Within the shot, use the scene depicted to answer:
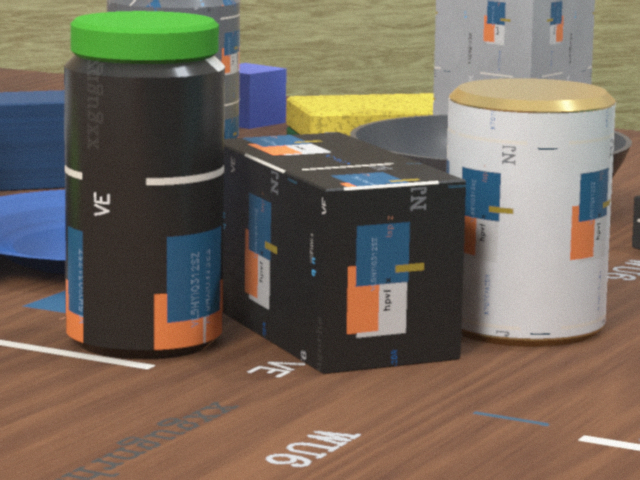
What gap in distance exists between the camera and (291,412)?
2.984 feet

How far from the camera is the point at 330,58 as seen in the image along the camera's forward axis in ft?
12.706

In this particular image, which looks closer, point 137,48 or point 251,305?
point 137,48

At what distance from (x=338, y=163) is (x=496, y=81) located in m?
0.091

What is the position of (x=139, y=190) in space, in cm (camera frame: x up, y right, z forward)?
(2.1, -7.6, 96.0)

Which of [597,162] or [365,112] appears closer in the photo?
[597,162]

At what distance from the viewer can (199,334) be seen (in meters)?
0.985

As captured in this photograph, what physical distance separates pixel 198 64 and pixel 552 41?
1.517 feet

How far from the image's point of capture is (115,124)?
955 mm

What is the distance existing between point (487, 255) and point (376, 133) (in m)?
0.312

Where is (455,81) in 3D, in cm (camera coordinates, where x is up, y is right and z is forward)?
(9.7, 8.3, 140.2)

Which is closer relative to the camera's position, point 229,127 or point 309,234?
point 309,234

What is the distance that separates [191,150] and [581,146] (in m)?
0.171

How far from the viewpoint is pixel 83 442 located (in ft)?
2.843

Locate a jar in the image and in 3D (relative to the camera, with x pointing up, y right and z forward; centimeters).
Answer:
[144, 184], at (2.3, -7.3, 95.9)

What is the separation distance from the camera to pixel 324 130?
4.823ft

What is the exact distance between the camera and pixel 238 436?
87.7 centimetres

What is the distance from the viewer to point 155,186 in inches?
37.81
